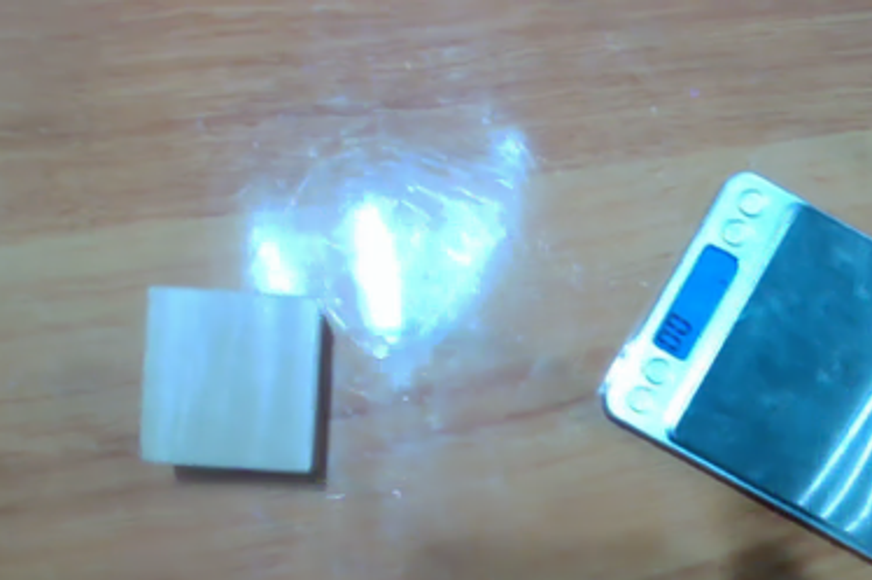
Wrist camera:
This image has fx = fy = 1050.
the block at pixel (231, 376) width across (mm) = 60
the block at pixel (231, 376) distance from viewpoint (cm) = 36
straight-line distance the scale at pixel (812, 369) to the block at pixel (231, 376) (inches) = 8
